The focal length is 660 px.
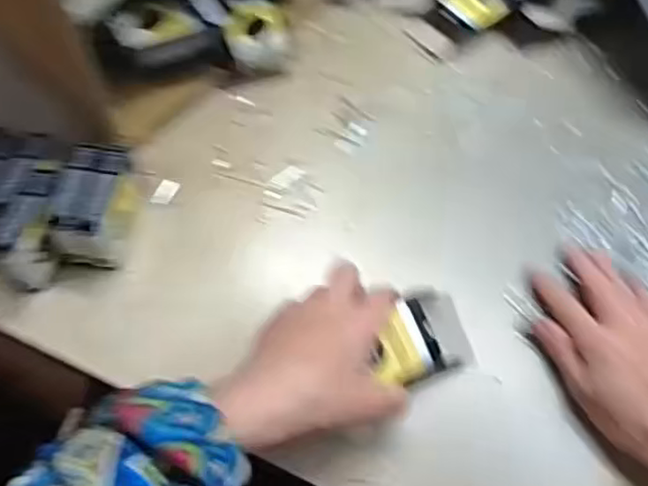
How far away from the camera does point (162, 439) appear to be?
31.3 cm

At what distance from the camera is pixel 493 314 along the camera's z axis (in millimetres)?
486

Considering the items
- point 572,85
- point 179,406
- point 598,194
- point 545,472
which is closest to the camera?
point 179,406

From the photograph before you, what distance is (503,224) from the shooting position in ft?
1.71

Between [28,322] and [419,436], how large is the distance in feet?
0.96

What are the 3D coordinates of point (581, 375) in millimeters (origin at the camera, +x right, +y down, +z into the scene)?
(172, 89, 439)

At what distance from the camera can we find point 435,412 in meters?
0.45

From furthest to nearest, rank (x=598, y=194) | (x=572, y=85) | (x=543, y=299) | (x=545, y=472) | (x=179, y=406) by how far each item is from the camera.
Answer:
1. (x=572, y=85)
2. (x=598, y=194)
3. (x=543, y=299)
4. (x=545, y=472)
5. (x=179, y=406)

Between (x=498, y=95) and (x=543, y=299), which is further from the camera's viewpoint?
(x=498, y=95)

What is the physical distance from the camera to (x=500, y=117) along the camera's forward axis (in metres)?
0.57

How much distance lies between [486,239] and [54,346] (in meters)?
0.34

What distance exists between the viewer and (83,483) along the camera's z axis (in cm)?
30.8

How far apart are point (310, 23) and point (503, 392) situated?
14.82 inches

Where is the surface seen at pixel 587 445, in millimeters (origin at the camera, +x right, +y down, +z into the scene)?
(173, 133, 431)

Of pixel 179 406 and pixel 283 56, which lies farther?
pixel 283 56

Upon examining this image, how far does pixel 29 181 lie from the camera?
1.552ft

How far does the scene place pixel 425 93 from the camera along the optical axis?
0.59 metres

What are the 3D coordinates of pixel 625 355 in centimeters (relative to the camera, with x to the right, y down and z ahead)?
(19.9, 7.4, 43.4)

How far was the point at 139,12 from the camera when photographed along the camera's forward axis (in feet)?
1.83

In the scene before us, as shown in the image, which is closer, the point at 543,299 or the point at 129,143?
the point at 543,299

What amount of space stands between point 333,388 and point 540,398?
161mm

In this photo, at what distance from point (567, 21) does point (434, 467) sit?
0.42 meters

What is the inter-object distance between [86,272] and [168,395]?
0.660 ft
